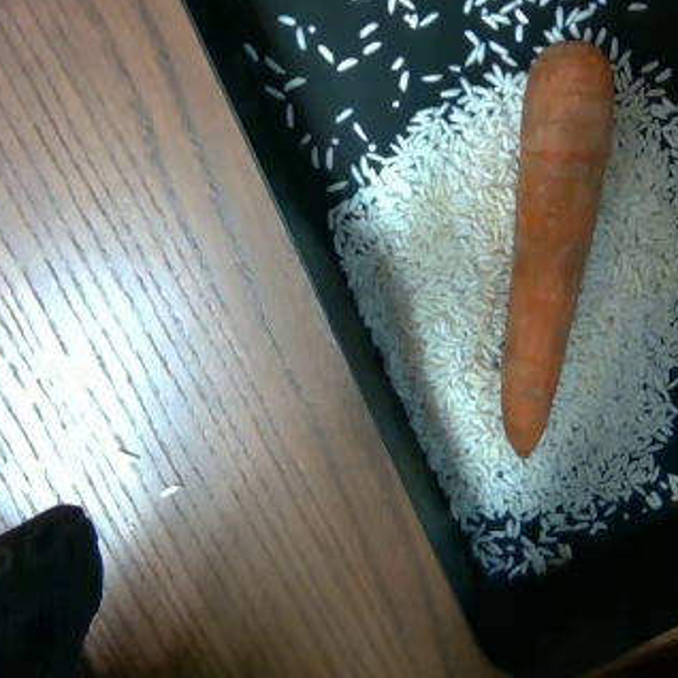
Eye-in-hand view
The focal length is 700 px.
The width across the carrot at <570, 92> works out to 0.9 inches.
